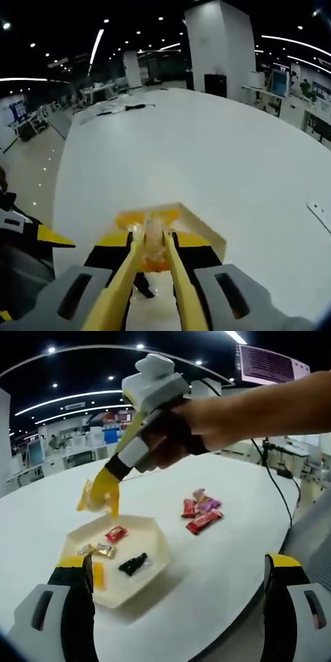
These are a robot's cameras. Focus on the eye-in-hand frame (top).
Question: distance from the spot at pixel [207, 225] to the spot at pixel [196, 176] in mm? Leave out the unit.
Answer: 161

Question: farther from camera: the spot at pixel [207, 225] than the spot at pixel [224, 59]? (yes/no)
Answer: no

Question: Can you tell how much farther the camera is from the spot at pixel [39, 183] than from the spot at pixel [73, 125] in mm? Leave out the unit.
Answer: 879

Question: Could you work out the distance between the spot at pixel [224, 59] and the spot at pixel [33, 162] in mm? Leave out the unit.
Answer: 4455

